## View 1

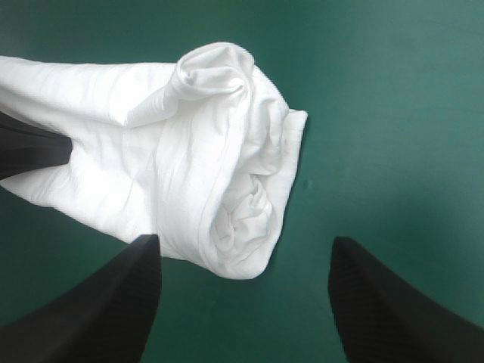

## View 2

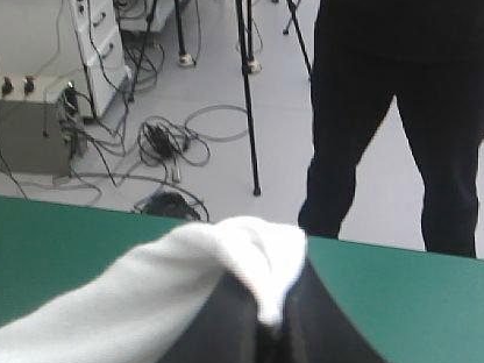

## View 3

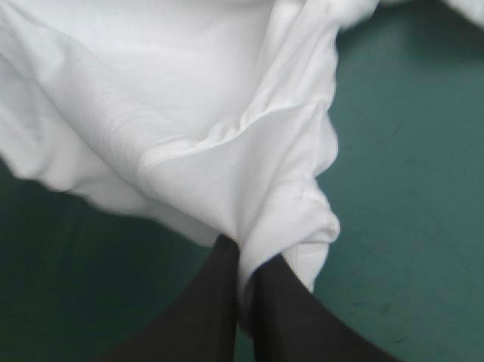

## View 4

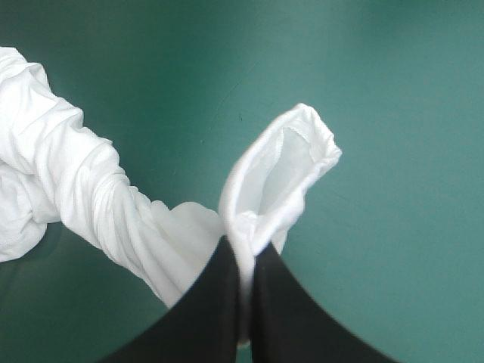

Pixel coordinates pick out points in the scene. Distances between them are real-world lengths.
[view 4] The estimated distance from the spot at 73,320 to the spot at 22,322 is 1.9 inches.
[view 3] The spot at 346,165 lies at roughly 11.2 inches from the camera.
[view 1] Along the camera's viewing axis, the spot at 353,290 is 3.9 inches out.
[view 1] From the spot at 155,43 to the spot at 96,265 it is 7.4 inches.
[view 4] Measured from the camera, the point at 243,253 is 4.1 inches away.
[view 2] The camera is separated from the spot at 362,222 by 79.2 inches.
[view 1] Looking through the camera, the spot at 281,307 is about 9.4 inches away.
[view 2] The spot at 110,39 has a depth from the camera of 100.7 inches.
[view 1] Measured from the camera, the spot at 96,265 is 12.2 inches away.
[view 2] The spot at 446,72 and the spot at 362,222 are 38.6 inches apart.
